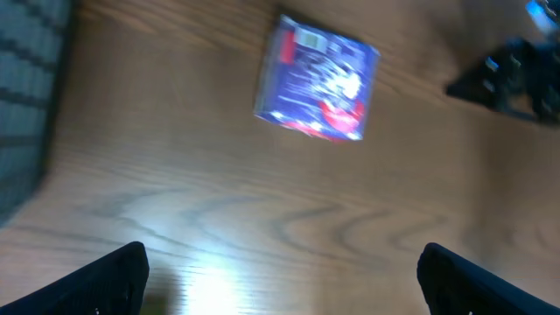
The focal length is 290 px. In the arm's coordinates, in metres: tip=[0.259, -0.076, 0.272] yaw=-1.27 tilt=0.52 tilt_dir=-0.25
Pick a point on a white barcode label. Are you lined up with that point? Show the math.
White barcode label: at (310, 39)
Where the gripper would land: (218, 178)
Offset right in the picture ≈ 0.101 m
Offset up in the picture ≈ 0.169 m
Picture right, in the arm's axes = (cos(yaw), sin(yaw)) = (cos(-1.27), sin(-1.27)) = (0.296, -0.955)
Picture up, in the arm's axes = (-sin(yaw), cos(yaw)) = (0.955, 0.296)
Move = offset right · picture right + offset up · picture up = 0.101 · (0.296, -0.955) + 0.169 · (0.955, 0.296) = (0.191, -0.046) m
Goal = tip + move = (0.259, -0.076) + (0.191, -0.046) = (0.450, -0.122) m
Distance to move = √(0.191² + (-0.046)²) = 0.196 m
Lined up (within 0.02 m)? 0.196 ≥ 0.02, so no
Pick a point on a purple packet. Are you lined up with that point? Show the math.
Purple packet: at (319, 66)
Where the gripper would land: (218, 178)
Offset right in the picture ≈ 0.112 m
Offset up in the picture ≈ 0.137 m
Picture right, in the arm's axes = (cos(yaw), sin(yaw)) = (cos(-1.27), sin(-1.27)) = (0.296, -0.955)
Picture up, in the arm's axes = (-sin(yaw), cos(yaw)) = (0.955, 0.296)
Move = offset right · picture right + offset up · picture up = 0.112 · (0.296, -0.955) + 0.137 · (0.955, 0.296) = (0.164, -0.066) m
Goal = tip + move = (0.259, -0.076) + (0.164, -0.066) = (0.423, -0.142) m
Distance to move = √(0.164² + (-0.066)²) = 0.177 m
Lined up (within 0.02 m)? 0.177 ≥ 0.02, so no
